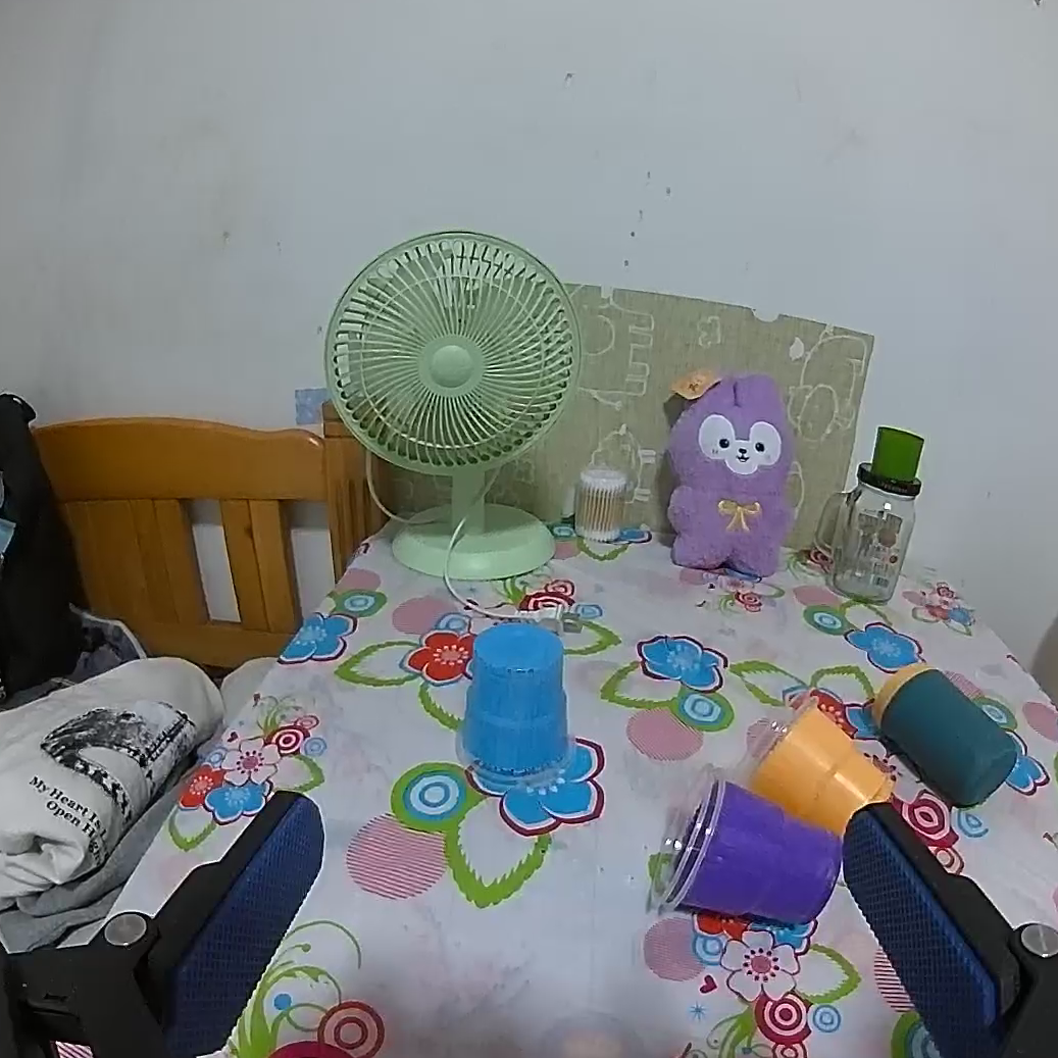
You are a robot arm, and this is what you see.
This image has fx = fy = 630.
Operator: Give your best guess for how wide the purple plush toy is. Answer in a sentence.
Robot: Width-wise, the purple plush toy comes in at 12.3 cm.
Operator: Checking: how far is the purple plush toy from my camera right now? Answer in a sentence.
Robot: The estimated depth of the purple plush toy from the camera is 63.4 cm.
Operator: gripper aperture needed for the blue cup located at x=512, y=732? Answer in a sentence.
Robot: The breadth of the blue cup located at x=512, y=732 is about 5.7 cm.
Operator: Okay, and how long is the blue cup located at x=512, y=732? Answer in a sentence.
Robot: Along its longest axis, the blue cup located at x=512, y=732 measures 9.2 cm.
